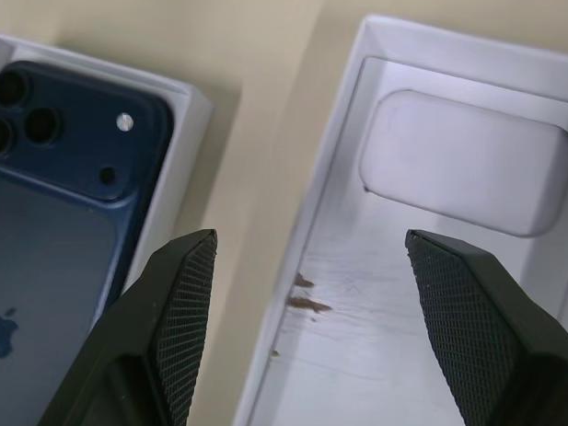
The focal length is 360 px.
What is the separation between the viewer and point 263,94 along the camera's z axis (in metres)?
0.147

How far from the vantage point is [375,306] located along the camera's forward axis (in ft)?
0.454

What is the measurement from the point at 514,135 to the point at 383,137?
0.046m

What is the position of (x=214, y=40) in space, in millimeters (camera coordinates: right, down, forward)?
(-29, -73, 151)

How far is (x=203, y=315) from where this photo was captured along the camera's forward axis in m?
0.086

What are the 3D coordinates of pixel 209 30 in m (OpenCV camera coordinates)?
(-0.031, -0.077, 0.152)

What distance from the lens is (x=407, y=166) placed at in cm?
13.7

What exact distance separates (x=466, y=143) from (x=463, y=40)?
0.036 meters

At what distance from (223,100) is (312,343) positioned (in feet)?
0.344

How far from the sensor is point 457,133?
0.134 metres

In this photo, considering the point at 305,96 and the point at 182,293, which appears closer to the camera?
the point at 182,293

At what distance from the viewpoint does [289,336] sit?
0.143 m

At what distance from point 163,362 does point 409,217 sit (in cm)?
10.5

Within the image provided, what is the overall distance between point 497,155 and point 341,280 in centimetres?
7.3

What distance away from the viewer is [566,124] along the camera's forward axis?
128 mm

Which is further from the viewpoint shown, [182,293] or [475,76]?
[475,76]

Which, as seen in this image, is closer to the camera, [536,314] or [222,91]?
[536,314]

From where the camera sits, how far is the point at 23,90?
0.143m

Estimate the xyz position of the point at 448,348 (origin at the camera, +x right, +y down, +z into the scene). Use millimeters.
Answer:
(36, 30, 79)

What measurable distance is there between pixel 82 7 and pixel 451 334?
0.638 ft

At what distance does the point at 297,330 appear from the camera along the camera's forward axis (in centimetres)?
14.3
